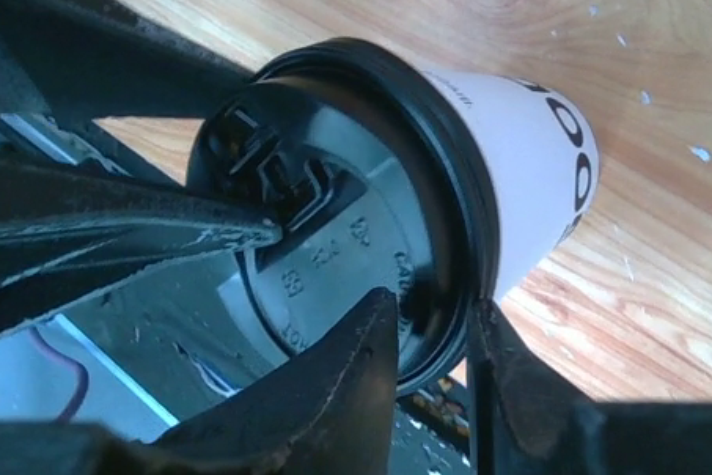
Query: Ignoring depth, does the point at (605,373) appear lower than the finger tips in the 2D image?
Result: Yes.
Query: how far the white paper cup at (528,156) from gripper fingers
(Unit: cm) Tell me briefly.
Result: Looks like 5.3cm.
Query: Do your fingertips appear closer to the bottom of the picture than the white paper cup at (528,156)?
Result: Yes.
